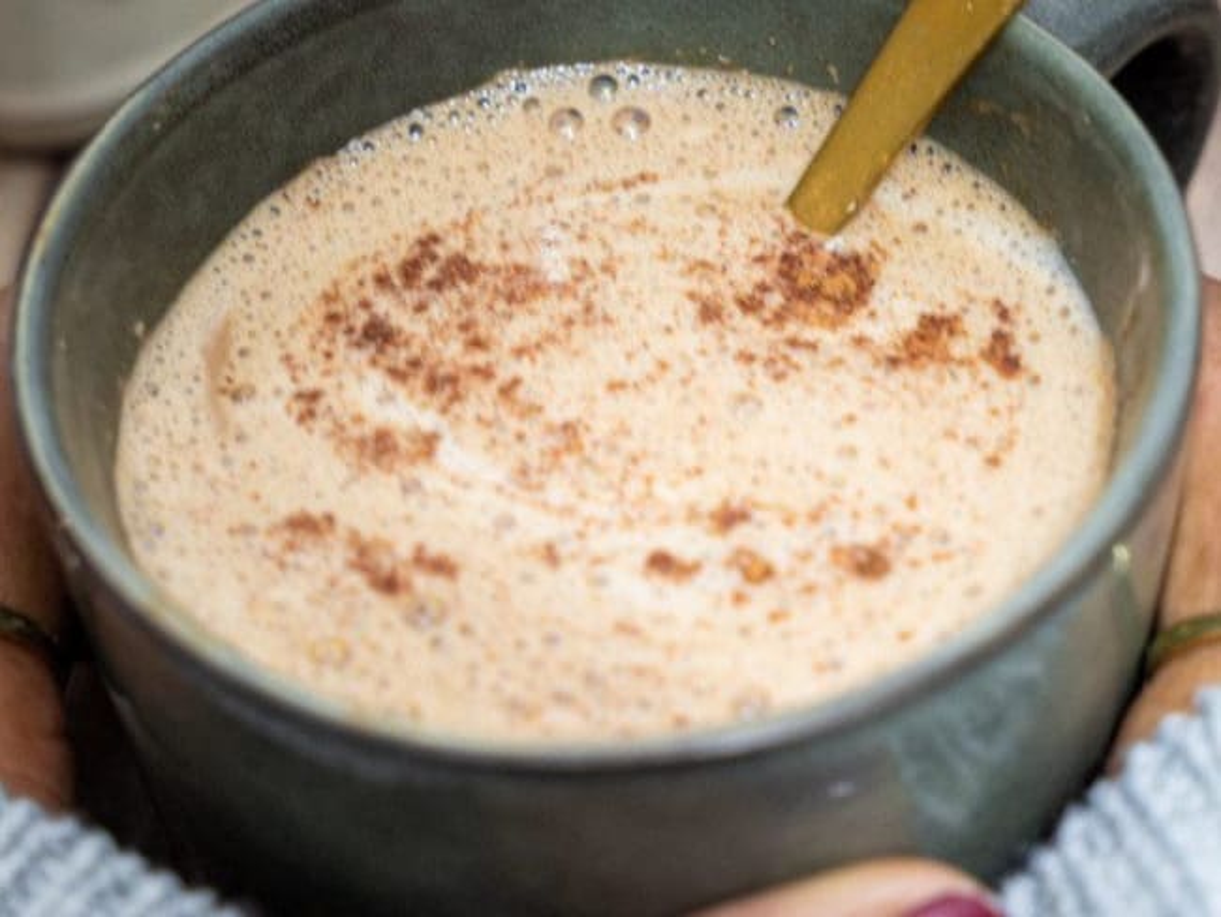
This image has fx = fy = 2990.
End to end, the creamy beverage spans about 9.1 cm.
